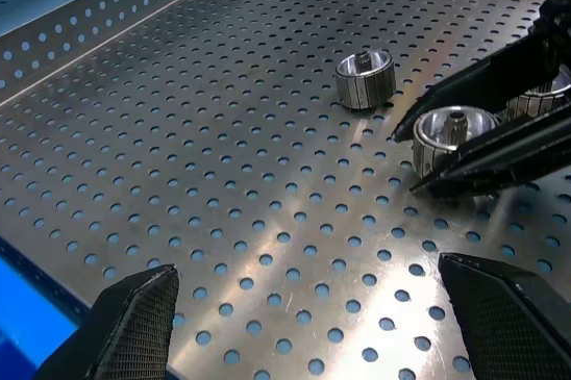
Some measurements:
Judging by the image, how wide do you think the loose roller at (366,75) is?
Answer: In reality, the loose roller at (366,75) is 36 millimeters wide.
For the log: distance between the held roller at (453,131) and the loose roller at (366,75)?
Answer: Taking depth into account, the held roller at (453,131) and the loose roller at (366,75) are 81 millimeters apart.
